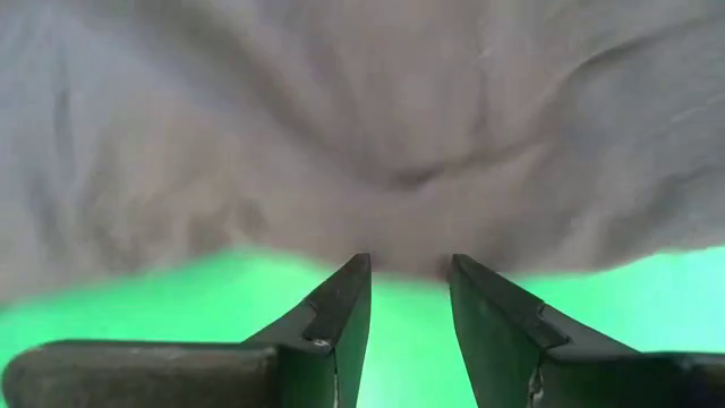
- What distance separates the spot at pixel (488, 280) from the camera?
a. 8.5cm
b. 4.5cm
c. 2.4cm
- a
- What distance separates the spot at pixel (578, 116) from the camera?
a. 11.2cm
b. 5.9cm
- a
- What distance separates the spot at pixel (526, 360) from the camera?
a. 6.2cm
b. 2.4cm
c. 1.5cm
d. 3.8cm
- a
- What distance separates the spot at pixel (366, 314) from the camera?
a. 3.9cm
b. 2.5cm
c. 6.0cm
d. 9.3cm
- d
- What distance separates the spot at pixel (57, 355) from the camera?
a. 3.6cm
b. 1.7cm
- a
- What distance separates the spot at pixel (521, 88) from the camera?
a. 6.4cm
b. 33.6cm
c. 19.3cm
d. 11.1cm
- d
